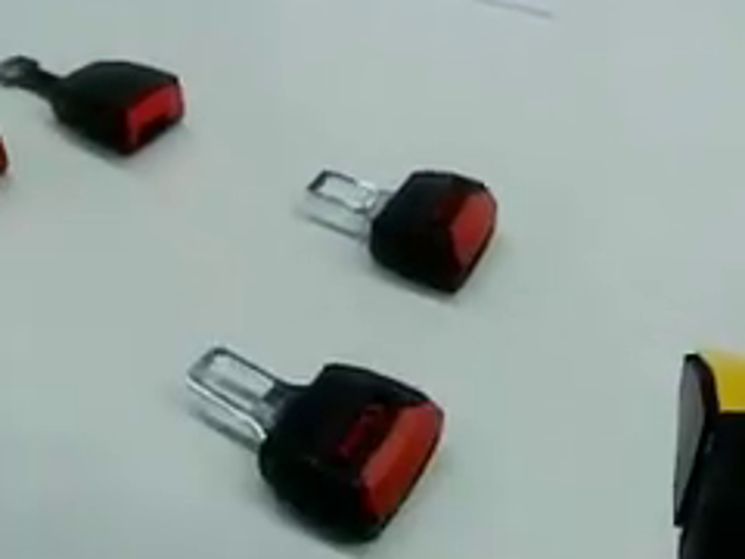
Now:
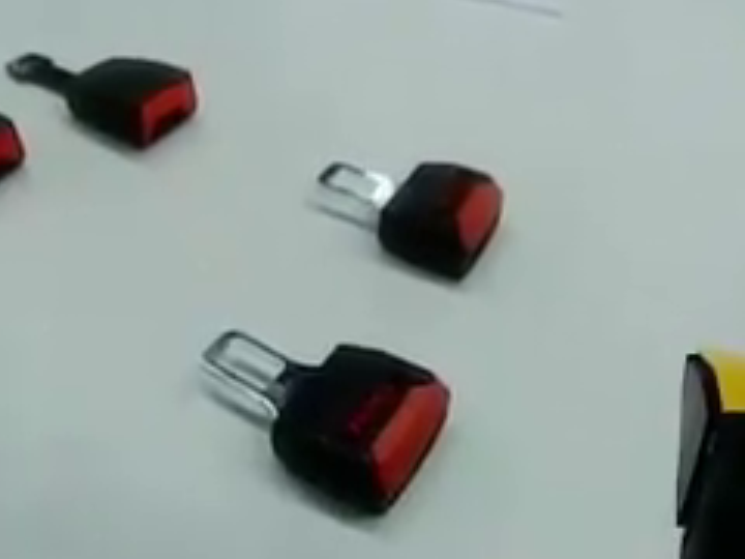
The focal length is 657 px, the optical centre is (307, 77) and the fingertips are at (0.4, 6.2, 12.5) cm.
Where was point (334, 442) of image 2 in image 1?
[324, 466]
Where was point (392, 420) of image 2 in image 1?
[383, 444]
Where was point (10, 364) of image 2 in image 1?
[4, 371]
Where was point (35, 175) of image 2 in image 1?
[19, 182]
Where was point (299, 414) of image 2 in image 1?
[288, 435]
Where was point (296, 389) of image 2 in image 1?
[285, 409]
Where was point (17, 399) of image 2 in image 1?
[11, 408]
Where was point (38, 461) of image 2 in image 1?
[35, 470]
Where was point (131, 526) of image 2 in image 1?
[116, 548]
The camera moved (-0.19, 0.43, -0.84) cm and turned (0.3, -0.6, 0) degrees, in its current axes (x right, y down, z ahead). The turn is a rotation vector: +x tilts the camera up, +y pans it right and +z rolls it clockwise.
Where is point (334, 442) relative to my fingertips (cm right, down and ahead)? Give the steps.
Same point in image 1: (324, 466)
Lens distortion: too large to triangulate
Estimated depth ≈ 18.0 cm
Right of the camera ≈ 0.8 cm
Down from the camera ≈ 11.3 cm
From the fingertips = (right, down, depth) - fingertips = (0.8, 11.3, 18.0) - (0.4, 6.2, 12.5) = (0.4, 5.1, 5.5) cm
Between the fingers? no
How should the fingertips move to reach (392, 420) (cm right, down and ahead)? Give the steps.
Same point in image 1: (383, 444)
Lens distortion: too large to triangulate
Estimated depth ≈ 18.6 cm
Right of the camera ≈ 2.7 cm
Down from the camera ≈ 10.9 cm
From the fingertips = (right, down, depth) - fingertips = (2.7, 10.9, 18.6) - (0.4, 6.2, 12.5) = (2.3, 4.7, 6.1) cm
Between the fingers? no
